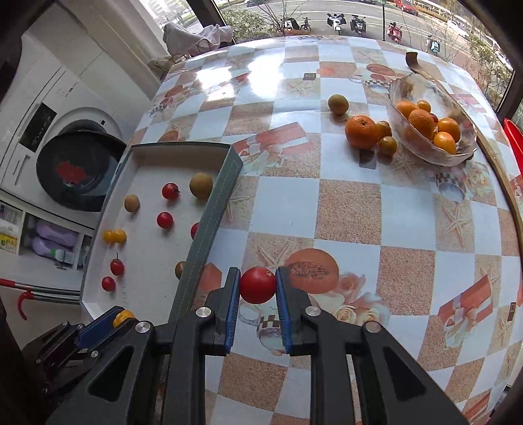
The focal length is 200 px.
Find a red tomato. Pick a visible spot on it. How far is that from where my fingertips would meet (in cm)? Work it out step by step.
Where the fingertips would meet: at (258, 278), depth ≈ 12.9 cm
Red tomato: at (258, 285), depth ≈ 10.9 cm
Ahead = object depth − fingertip depth = 10.9 − 12.9 = -2.0 cm
Right of the fingertips ≈ 0.0 cm
Down from the fingertips ≈ -0.2 cm
Total distance = √(ahead² + right² + down²) = √((-2.0)² + 0.0² + (-0.2)²) = 2.0 cm
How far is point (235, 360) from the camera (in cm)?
16.9
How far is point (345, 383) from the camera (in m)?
0.040
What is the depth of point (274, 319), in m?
0.172
